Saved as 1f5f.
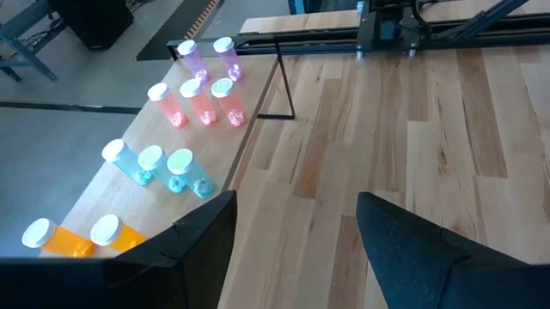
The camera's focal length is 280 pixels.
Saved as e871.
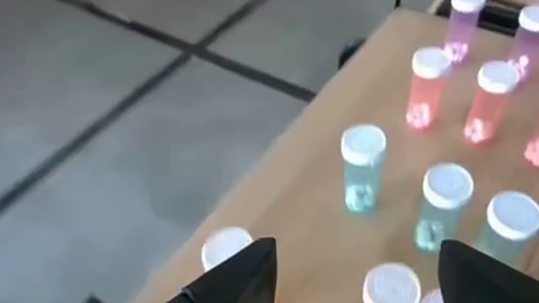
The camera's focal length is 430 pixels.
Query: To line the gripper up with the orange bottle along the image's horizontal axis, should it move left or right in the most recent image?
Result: Right.
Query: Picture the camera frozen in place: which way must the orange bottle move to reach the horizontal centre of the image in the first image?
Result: Right.
